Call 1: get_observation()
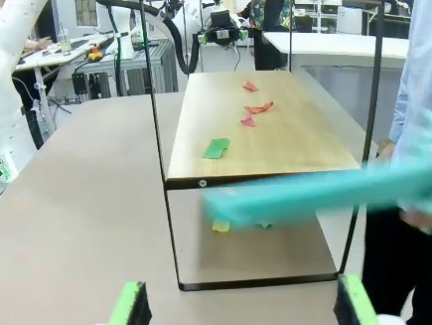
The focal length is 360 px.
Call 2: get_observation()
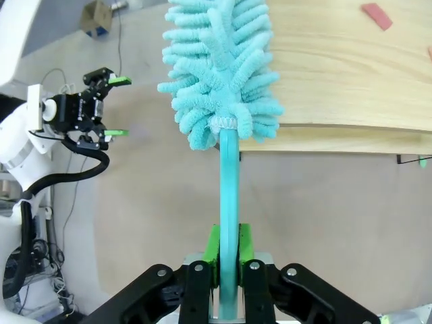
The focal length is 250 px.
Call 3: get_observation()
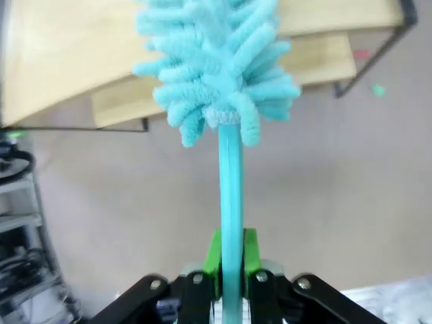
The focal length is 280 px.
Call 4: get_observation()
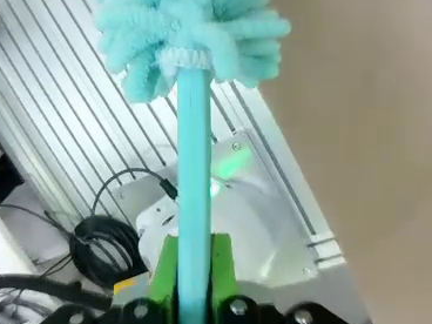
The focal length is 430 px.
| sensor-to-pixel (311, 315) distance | 0.10 m |
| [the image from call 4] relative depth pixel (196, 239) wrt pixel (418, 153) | -0.22 m |
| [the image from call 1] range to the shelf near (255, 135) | 0.40 m |
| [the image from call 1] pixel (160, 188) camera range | 0.63 m |
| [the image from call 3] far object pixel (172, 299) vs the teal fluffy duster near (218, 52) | the teal fluffy duster near (218, 52) |
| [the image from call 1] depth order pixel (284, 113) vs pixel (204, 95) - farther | pixel (204, 95) |
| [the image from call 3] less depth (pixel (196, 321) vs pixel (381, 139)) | pixel (196, 321) |
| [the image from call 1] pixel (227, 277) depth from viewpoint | 0.43 m |
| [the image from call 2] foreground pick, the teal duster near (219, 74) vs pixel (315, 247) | the teal duster near (219, 74) |
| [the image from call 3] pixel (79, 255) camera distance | 0.74 m |
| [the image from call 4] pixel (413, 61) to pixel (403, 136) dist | 0.06 m |
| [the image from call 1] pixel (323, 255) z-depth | 0.44 m |
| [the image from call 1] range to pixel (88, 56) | 2.24 m |
